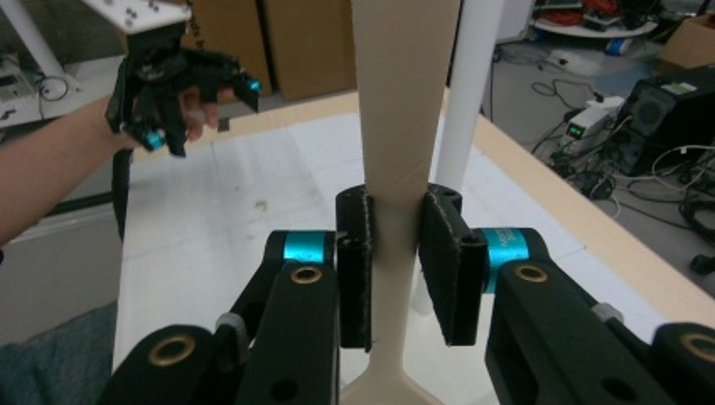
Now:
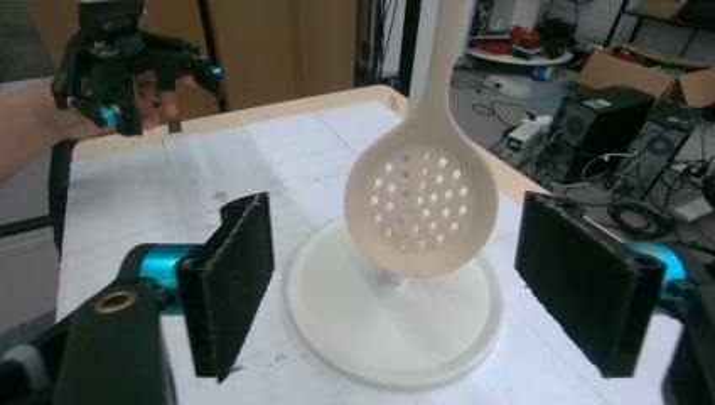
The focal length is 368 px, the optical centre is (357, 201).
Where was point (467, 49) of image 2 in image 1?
[531, 21]
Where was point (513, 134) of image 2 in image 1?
[575, 119]
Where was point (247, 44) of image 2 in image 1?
[298, 23]
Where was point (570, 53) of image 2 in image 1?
[654, 22]
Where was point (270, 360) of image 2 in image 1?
hidden
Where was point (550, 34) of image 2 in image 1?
[631, 1]
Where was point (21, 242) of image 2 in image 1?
[97, 213]
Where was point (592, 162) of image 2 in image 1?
[666, 154]
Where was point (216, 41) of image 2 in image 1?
[268, 20]
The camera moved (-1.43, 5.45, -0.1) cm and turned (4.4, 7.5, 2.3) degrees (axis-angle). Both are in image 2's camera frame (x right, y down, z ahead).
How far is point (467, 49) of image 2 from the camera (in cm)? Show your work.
Same point in image 1: (531, 21)
Lens distortion: small
With the camera's turn undone = (531, 21) rotated by (-4.4, -7.5, -2.3) degrees = (465, 57)
Parallax in y = 57 - 49 = 8 px, too small to triangulate
Depth ≈ 274.4 cm
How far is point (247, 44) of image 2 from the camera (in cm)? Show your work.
Same point in image 1: (298, 23)
Lens distortion: small
With the camera's turn undone = (298, 23) rotated by (-4.4, -7.5, -2.3) degrees = (243, 55)
Parallax in y = 55 - 44 = 11 px
Pixels from centre = 55 - 201 = -146 px
Depth = (focal length · move down - pixels from centre · move ahead) / parallax = (368 · 5.45 - (-146) · (-0.1)) / 11 = (2005.6 - 14.6) / 11 = 1991 / 11 = 181.0 cm
